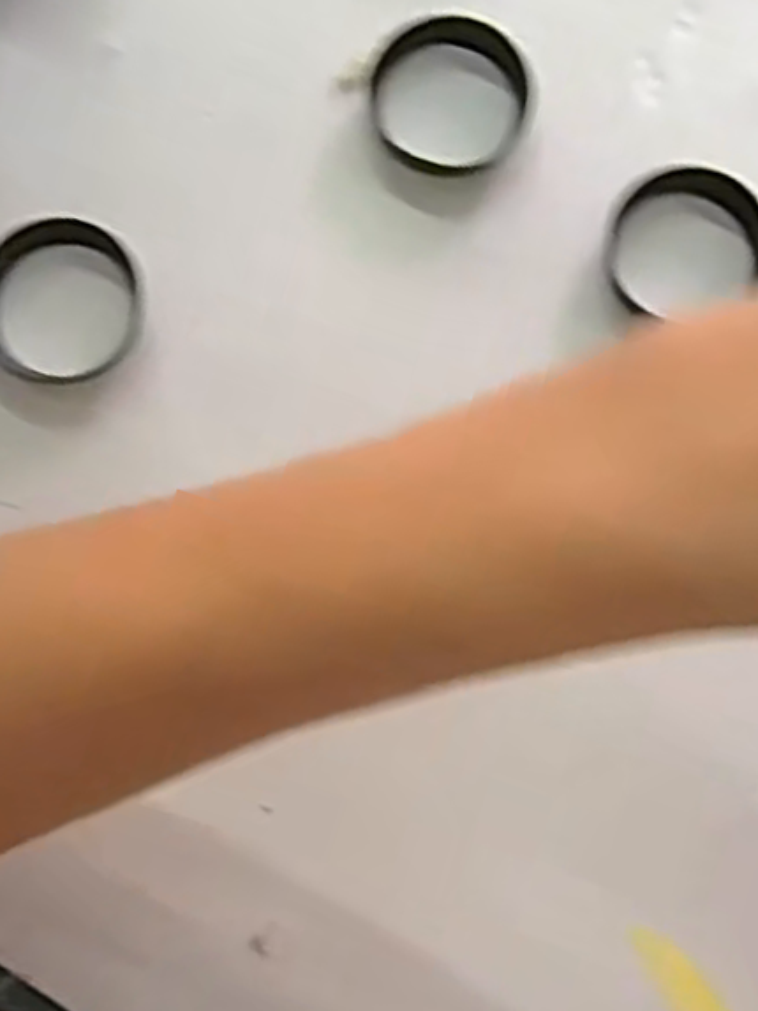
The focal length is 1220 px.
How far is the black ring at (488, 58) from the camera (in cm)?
33.5
